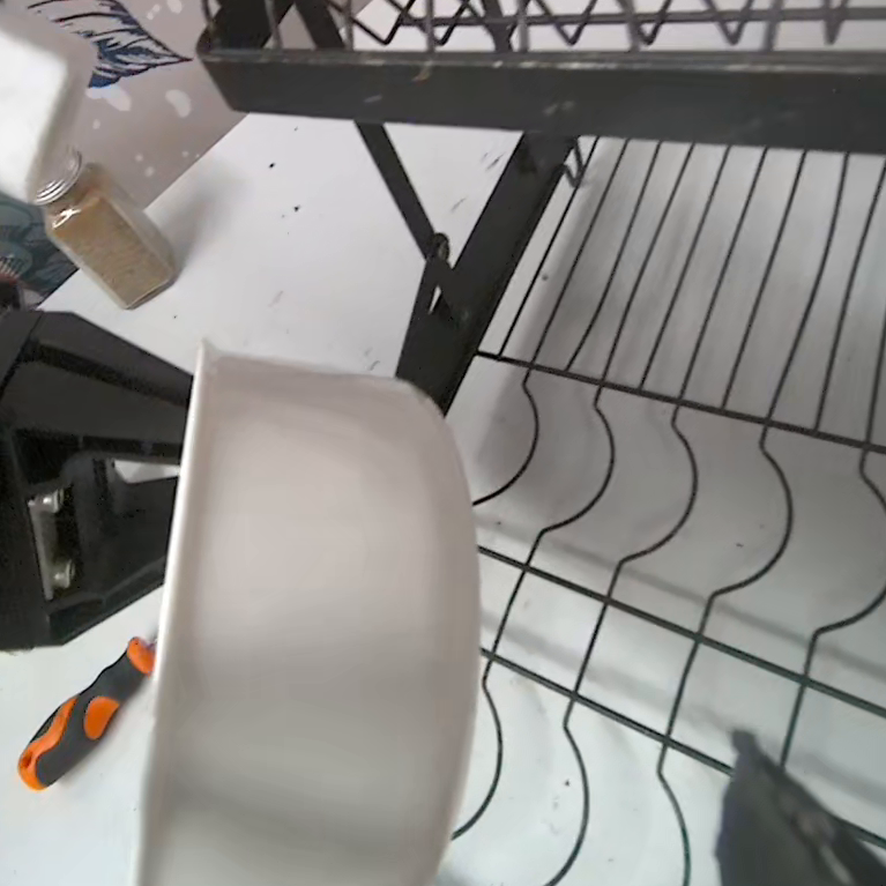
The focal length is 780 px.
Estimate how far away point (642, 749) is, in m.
0.286
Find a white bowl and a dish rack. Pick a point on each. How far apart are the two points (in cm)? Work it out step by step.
White bowl: pixel (318, 600), depth ≈ 12.0 cm
Dish rack: pixel (872, 349), depth ≈ 32.4 cm
Gap in the image plane ≈ 22.4 cm
Depth gap = 32.4 - 12.0 = 20.4 cm
Straight-line distance = √(gap in the image plane² + depth gap²) = √(22.4² + 20.4²) = 30.3 cm
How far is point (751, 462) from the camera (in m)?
0.321
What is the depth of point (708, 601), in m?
0.301
